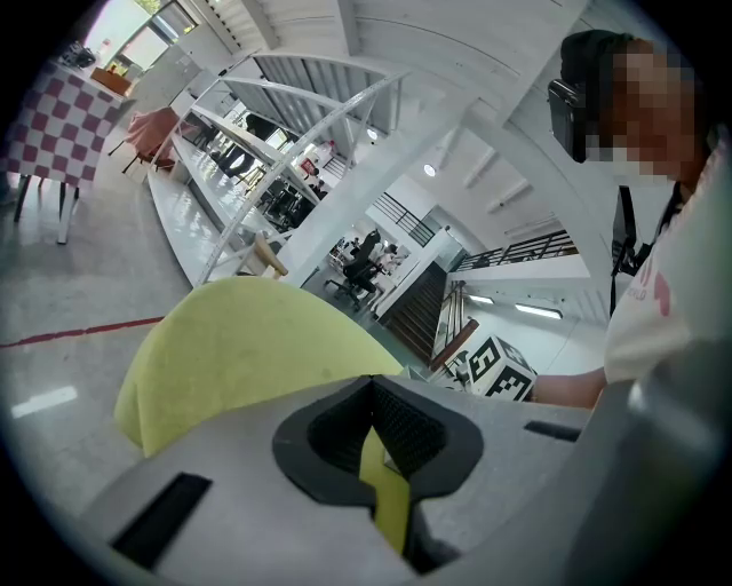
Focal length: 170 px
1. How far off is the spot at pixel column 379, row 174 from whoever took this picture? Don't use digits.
one hundred nine centimetres
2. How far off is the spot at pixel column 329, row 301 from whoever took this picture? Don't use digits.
two hundred fifteen centimetres
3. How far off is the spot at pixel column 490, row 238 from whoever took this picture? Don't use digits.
six hundred forty-seven centimetres
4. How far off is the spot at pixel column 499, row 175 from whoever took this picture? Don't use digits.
four hundred eighty-six centimetres
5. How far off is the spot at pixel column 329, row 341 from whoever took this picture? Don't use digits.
thirty-six centimetres
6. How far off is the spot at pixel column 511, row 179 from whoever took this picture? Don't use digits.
four hundred fifty-three centimetres
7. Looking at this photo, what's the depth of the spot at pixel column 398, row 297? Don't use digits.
three hundred fifteen centimetres
